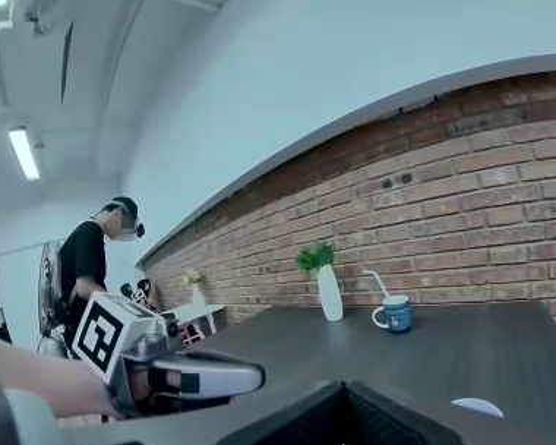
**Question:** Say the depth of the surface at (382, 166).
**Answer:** 28.8in

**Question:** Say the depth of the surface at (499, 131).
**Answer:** 17.4in

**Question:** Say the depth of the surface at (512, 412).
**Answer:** 4.5in

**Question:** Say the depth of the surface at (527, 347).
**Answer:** 8.0in

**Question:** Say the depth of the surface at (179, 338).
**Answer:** 9.4in

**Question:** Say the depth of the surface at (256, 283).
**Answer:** 51.7in

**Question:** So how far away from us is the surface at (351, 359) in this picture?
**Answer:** 17.1in

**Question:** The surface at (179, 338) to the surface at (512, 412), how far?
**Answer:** 18.4in

